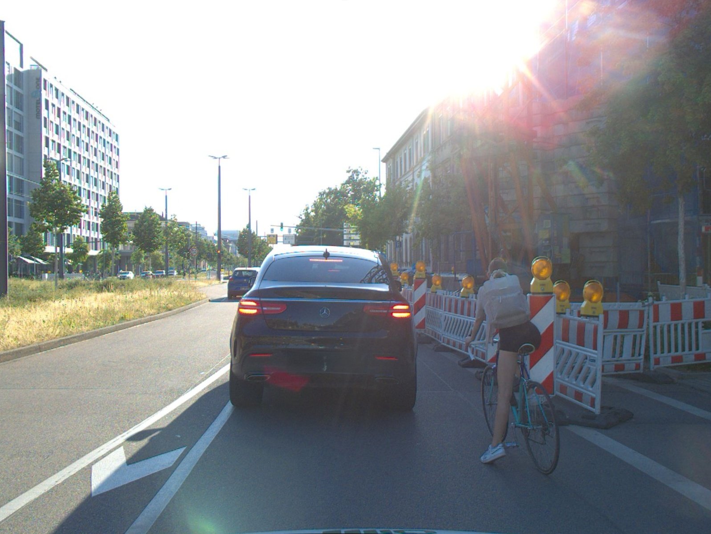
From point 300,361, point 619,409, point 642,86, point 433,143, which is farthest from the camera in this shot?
point 433,143

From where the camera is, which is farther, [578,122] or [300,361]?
[578,122]

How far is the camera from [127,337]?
15.0 meters

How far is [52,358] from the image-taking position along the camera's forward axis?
1149cm

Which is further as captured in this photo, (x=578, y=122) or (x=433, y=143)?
(x=433, y=143)

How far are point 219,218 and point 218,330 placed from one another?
57.5m

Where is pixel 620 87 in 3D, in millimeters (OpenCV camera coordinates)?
(4320, -2786, 11782)

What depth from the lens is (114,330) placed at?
15795 millimetres

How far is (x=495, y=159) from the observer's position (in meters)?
16.2

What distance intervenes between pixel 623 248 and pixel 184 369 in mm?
12788

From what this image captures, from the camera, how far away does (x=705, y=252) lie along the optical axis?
18408mm

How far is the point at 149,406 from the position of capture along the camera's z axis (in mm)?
7732

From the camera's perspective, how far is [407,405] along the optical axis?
7795 mm

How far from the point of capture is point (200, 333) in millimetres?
16078

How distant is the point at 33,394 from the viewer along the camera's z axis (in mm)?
8326

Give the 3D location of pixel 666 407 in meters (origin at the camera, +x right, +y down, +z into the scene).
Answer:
(3.57, 1.54, 8.31)

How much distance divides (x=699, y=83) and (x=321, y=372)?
7.94 meters

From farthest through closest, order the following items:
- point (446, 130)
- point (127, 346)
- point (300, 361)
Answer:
point (446, 130) > point (127, 346) > point (300, 361)

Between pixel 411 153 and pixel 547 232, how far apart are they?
152 feet

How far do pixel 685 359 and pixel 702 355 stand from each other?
0.30m

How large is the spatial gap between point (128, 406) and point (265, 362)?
1.86 metres

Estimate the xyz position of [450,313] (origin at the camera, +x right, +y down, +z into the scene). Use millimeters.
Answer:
(1771, 831, 13440)
